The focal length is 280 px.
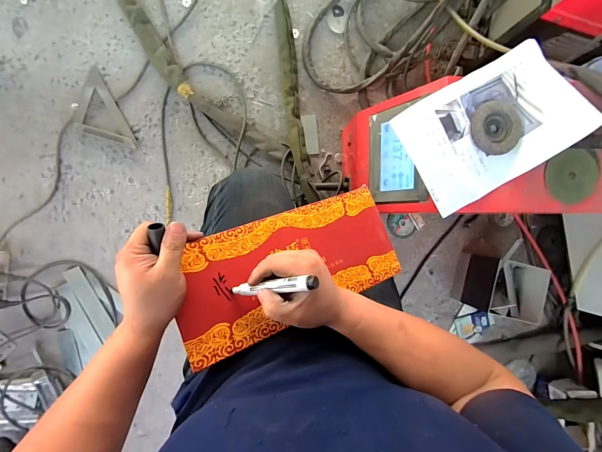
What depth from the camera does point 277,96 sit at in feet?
2.756

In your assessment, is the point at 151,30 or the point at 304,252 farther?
the point at 151,30

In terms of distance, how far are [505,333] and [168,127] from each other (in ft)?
4.187

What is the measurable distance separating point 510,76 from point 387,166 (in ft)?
0.858

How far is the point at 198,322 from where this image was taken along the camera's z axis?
341 mm

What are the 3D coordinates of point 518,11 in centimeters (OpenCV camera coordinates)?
(49.9, -48.9, 63.8)

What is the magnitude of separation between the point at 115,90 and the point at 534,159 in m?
1.024

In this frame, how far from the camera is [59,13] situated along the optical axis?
783 mm

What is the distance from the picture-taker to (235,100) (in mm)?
821

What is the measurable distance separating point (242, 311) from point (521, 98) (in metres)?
0.616

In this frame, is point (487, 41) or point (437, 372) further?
point (487, 41)

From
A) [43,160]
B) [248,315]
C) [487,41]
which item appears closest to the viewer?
[248,315]

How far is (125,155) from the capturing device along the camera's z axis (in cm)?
79.1

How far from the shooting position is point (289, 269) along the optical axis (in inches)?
12.12

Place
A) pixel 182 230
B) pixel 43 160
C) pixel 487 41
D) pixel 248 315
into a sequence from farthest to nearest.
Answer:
1. pixel 43 160
2. pixel 487 41
3. pixel 248 315
4. pixel 182 230

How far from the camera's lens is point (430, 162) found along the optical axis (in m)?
0.512

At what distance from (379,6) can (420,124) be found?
24.93 inches

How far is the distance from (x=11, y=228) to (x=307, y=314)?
90.5 centimetres

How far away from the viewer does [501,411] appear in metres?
0.290

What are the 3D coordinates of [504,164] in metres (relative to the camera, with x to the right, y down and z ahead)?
(0.378, -0.113, 0.518)

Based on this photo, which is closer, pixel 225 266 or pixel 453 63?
pixel 225 266

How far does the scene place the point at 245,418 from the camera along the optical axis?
0.233 metres

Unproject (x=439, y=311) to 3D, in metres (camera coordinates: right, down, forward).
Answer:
(0.457, 0.281, 0.921)
